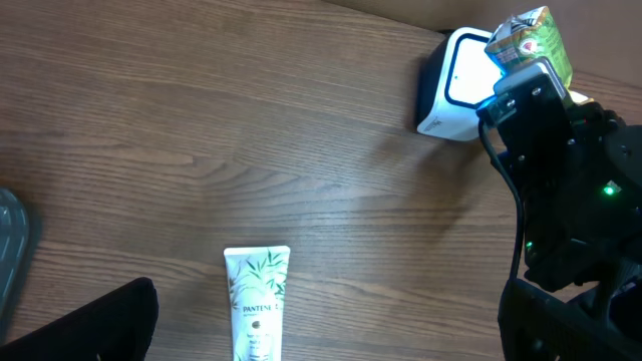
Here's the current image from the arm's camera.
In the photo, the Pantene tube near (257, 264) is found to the left of the gripper.
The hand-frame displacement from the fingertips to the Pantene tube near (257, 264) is 7.8 cm to the left, 18.4 cm down and 23.1 cm forward.
